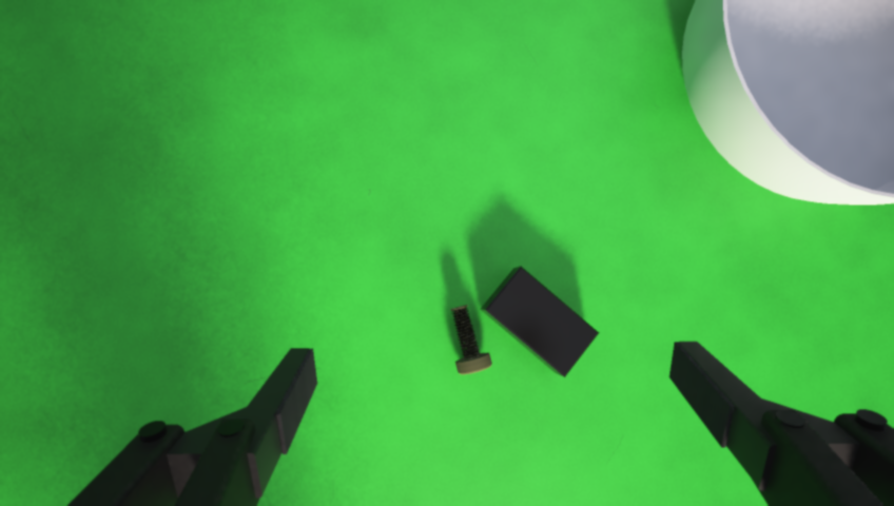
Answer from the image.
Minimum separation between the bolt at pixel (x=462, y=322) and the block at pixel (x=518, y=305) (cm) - 0.5 centimetres
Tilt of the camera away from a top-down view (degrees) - 8 degrees
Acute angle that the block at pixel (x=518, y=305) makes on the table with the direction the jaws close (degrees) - 41 degrees
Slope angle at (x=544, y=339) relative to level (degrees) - 0 degrees
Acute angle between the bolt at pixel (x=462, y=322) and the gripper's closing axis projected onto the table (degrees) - 76 degrees
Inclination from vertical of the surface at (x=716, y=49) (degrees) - 4 degrees
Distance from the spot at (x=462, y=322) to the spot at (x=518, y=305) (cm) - 2.4 centimetres
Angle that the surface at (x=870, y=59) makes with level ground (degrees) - 0 degrees
